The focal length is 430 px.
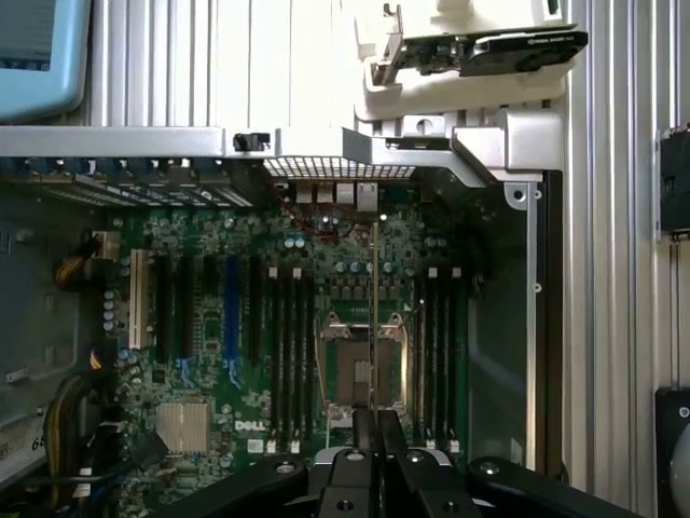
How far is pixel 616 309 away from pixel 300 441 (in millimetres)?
318

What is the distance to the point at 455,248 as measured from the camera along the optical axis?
38.0cm

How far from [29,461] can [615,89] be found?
0.58 metres

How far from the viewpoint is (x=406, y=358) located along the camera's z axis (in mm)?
377

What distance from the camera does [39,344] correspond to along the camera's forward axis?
1.012ft

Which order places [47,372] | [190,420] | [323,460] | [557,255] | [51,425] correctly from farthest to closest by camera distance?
[190,420] > [47,372] > [51,425] > [557,255] > [323,460]

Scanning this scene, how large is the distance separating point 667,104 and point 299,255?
1.238 ft

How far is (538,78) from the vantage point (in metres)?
0.38

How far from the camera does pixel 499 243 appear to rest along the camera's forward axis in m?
0.30

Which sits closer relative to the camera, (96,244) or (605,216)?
(96,244)

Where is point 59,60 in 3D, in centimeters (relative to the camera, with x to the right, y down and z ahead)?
(-25.0, -17.9, 36.9)

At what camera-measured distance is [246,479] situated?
9.4 cm

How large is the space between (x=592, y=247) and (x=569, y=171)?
7.6 centimetres

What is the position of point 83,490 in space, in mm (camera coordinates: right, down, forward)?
(-202, 176, 326)

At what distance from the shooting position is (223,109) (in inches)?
15.67

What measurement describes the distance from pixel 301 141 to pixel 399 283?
187mm

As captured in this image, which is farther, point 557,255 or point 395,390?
point 395,390

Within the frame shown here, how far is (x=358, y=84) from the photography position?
396 millimetres

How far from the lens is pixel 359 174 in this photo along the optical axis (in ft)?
1.11

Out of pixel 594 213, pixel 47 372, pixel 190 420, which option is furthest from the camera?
pixel 594 213

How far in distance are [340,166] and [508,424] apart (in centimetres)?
21.2

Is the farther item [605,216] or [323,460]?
[605,216]

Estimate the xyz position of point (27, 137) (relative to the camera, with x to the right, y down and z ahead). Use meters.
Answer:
(-0.173, -0.069, 0.229)
